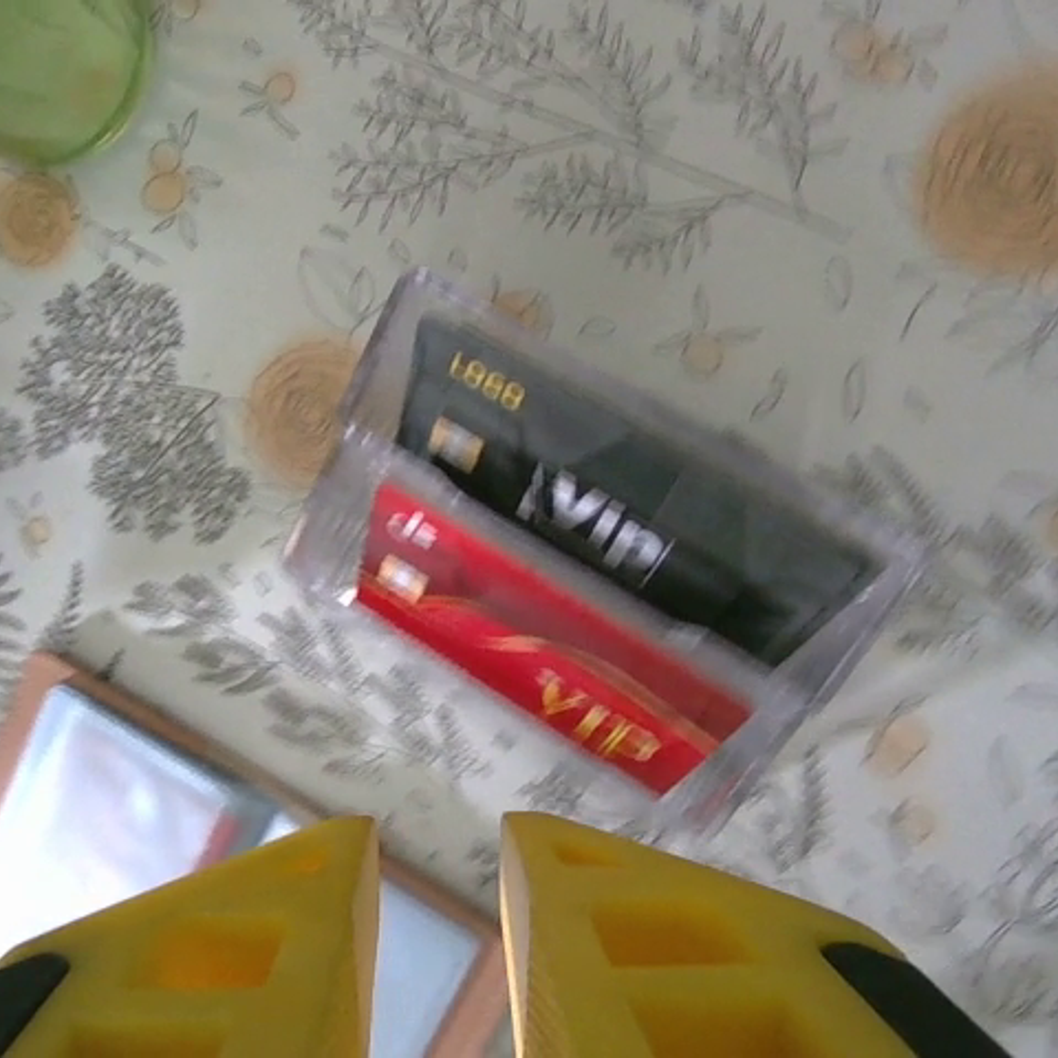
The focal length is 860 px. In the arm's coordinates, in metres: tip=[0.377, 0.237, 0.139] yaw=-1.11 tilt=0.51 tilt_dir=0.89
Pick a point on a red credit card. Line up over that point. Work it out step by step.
Red credit card: at (622, 695)
Where the gripper would land: (538, 698)
Offset right in the picture ≈ 0.019 m
Offset up in the picture ≈ 0.003 m
Picture right, in the arm's axes = (cos(yaw), sin(yaw)) = (cos(-1.11), sin(-1.11)) = (0.445, -0.896)
Picture up, in the arm's axes = (-sin(yaw), cos(yaw)) = (0.896, 0.445)
Move = offset right × picture right + offset up × picture up = 0.019 × (0.445, -0.896) + 0.003 × (0.896, 0.445) = (0.011, -0.016) m
Goal = tip + move = (0.377, 0.237) + (0.011, -0.016) = (0.388, 0.221) m
Length of the move = √(0.011² + (-0.016)²) = 0.019 m
Lined up before the move (within 0.02 m)? 0.019 < 0.02, so yes
